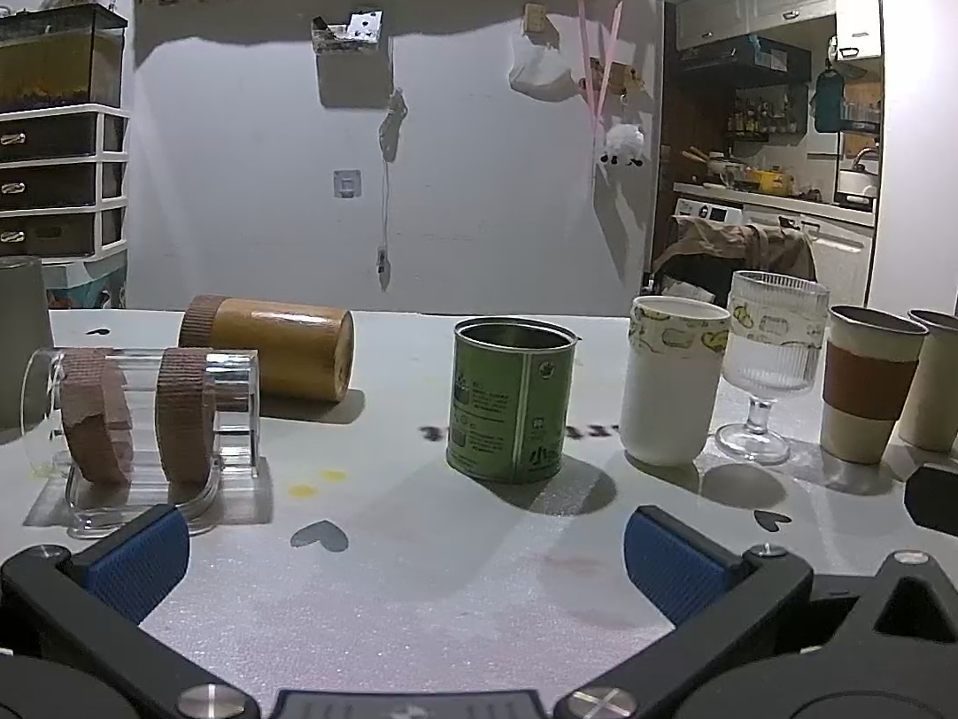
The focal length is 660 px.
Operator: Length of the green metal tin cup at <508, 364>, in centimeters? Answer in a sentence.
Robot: The overall length of the green metal tin cup at <508, 364> works out to 10.2 cm.
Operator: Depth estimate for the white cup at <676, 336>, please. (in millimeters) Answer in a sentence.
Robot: The distance from the camera to the white cup at <676, 336> is 368 mm.
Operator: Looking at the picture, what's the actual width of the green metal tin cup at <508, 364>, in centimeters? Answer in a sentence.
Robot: The width across the green metal tin cup at <508, 364> works out to 6.8 cm.
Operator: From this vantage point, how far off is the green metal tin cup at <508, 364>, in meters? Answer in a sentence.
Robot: In this image, the depth of the green metal tin cup at <508, 364> is roughly 0.361 m.
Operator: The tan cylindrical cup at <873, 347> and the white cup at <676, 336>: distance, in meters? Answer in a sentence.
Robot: The tan cylindrical cup at <873, 347> and the white cup at <676, 336> are 0.160 m apart.
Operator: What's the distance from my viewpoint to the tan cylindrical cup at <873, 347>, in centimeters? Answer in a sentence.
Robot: Measured from the camera, the tan cylindrical cup at <873, 347> is 37.1 cm away.
